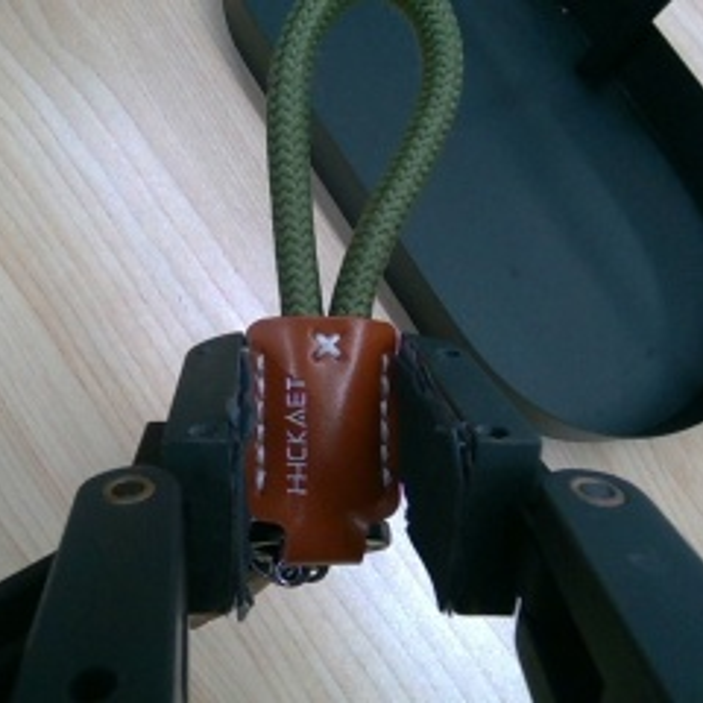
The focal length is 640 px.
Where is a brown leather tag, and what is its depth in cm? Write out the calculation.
Pixel: (323, 446)
Endpoints: (322, 317), (322, 563)
Size in pixels = 563 - 317 = 246 px
True size ≈ 3.6 cm
Distance from the camera = focal length * true size / size in pixels = 640 * 3.6 / 246 = 9.4 cm
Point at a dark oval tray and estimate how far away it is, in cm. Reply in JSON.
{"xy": [596, 256], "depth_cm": 27.3}
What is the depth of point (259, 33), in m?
0.252
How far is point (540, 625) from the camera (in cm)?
7.1
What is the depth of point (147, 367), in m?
0.241
